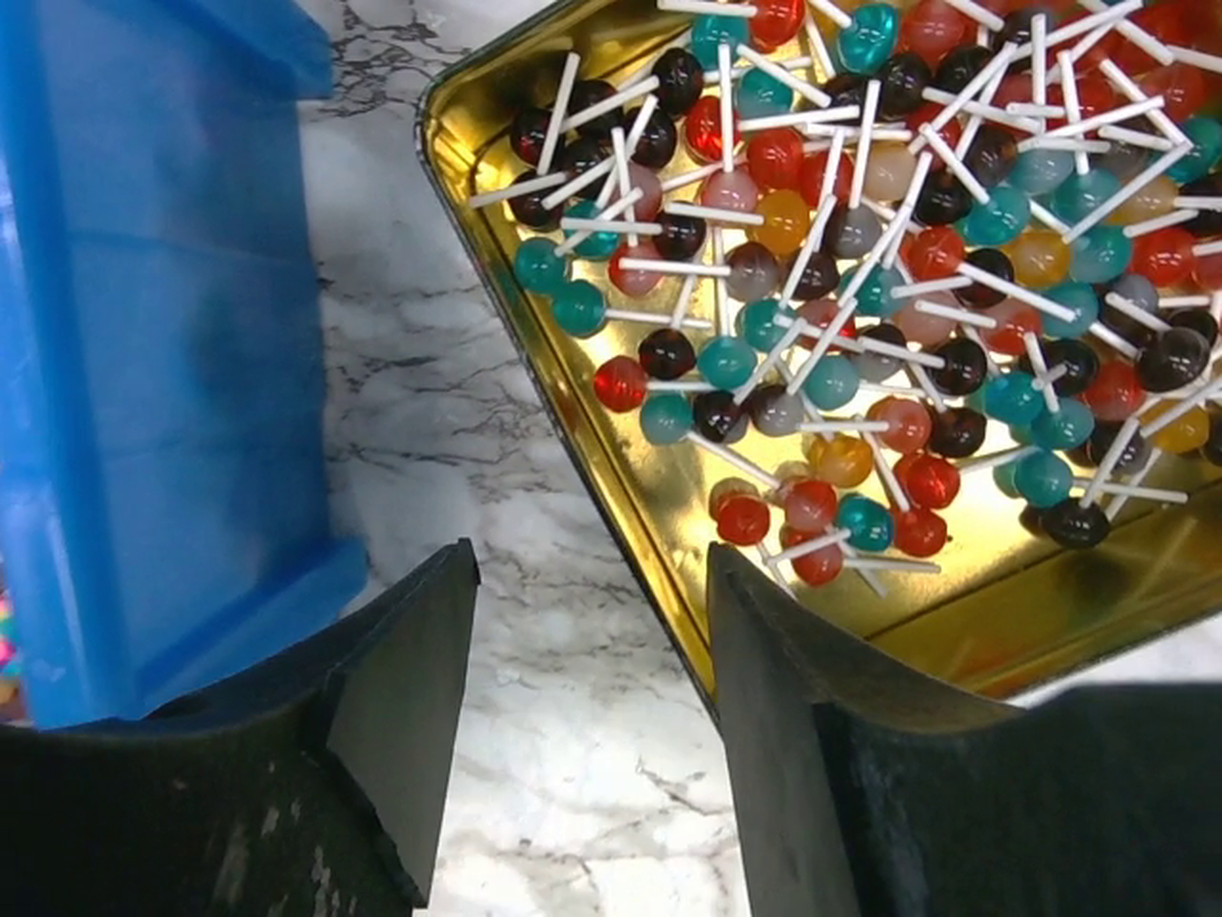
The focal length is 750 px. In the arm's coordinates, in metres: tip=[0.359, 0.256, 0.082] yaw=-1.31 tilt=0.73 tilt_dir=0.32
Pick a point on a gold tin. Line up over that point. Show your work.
Gold tin: pixel (1003, 597)
Where the gripper would land: (595, 541)
Gap right in the image ≈ 0.107 m
Gap up in the image ≈ -0.024 m
Image right, in the arm's axes = (cos(yaw), sin(yaw)) = (cos(-1.31), sin(-1.31)) = (0.258, -0.966)
Image up, in the arm's axes = (-sin(yaw), cos(yaw)) = (0.966, 0.258)
Move = gap right * image right + gap up * image up = 0.107 * (0.258, -0.966) + (-0.024) * (0.966, 0.258) = (0.004, -0.110) m
Target = tip + move = (0.359, 0.256) + (0.004, -0.110) = (0.363, 0.146) m
Distance to move = sqrt(0.004^2 + (-0.110)^2) = 0.110 m
Lined up before the move (within 0.02 m)? 0.110 >= 0.02, so no
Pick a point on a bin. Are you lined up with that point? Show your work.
Bin: pixel (153, 344)
Where the gripper would land: (595, 541)
Gap right in the image ≈ -0.076 m
Gap up in the image ≈ 0.044 m
Image right, in the arm's axes = (cos(yaw), sin(yaw)) = (cos(-1.31), sin(-1.31)) = (0.258, -0.966)
Image up, in the arm's axes = (-sin(yaw), cos(yaw)) = (0.966, 0.258)
Move = gap right * image right + gap up * image up = -0.076 * (0.258, -0.966) + 0.044 * (0.966, 0.258) = (0.023, 0.085) m
Target = tip + move = (0.359, 0.256) + (0.023, 0.085) = (0.382, 0.341) m
Distance to move = sqrt(0.023^2 + 0.085^2) = 0.088 m
Lined up (within 0.02 m)? 0.088 >= 0.02, so no
